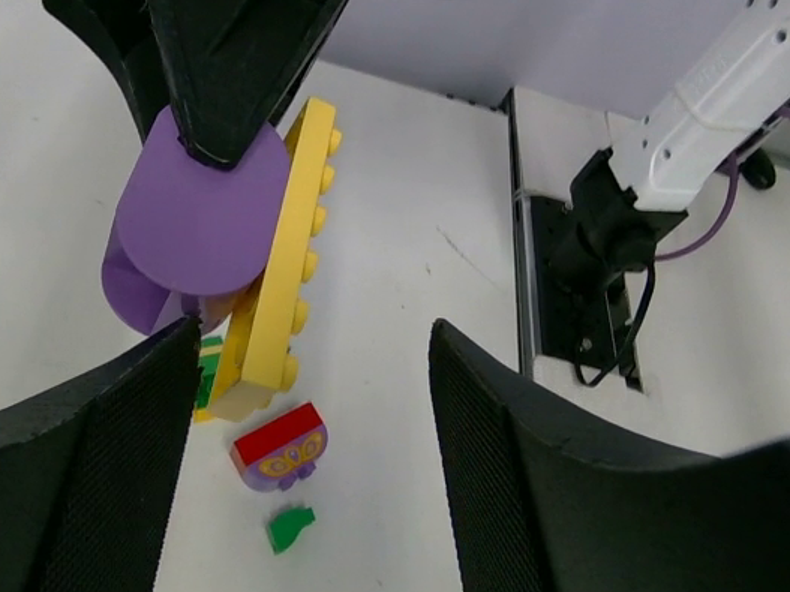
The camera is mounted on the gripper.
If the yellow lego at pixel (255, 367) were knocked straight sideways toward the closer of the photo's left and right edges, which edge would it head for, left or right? left
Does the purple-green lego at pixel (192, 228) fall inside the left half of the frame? yes
